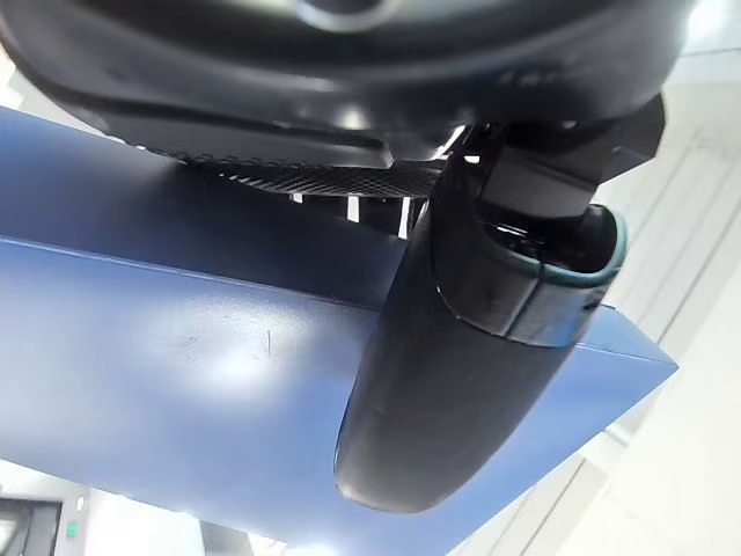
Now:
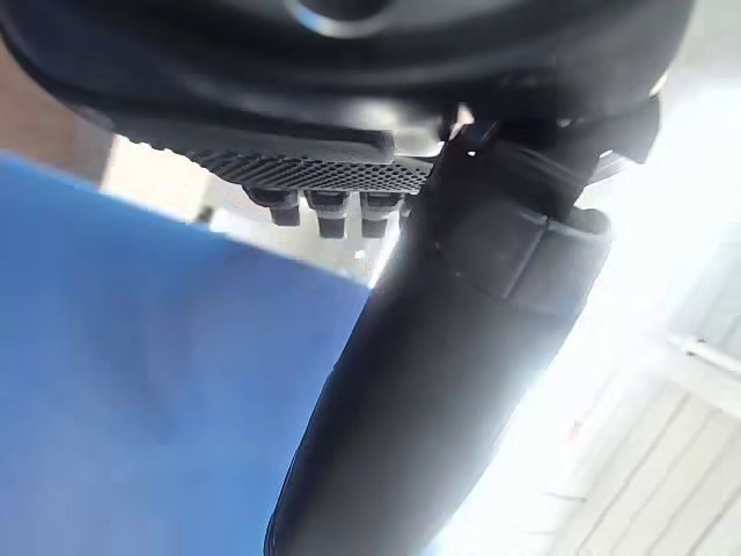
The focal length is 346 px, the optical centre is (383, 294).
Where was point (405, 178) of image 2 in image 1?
moved
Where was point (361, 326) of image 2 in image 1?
on the gripper
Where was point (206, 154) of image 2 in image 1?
on the gripper
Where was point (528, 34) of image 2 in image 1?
on the gripper
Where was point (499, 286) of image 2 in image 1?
moved
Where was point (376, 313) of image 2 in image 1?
on the gripper
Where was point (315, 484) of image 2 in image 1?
on the gripper
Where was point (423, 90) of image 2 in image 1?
on the gripper
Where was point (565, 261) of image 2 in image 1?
moved
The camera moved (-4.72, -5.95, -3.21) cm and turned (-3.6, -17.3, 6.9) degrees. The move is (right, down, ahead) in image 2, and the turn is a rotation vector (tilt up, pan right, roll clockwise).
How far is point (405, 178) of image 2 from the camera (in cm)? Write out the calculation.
Same point in image 1: it moved, so can't triangulate
Depth by eye ≈ 9.5 cm
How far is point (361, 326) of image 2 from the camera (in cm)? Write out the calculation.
Same point in image 1: it moves with the camera, so can't triangulate
Depth by eye ≈ 6.4 cm
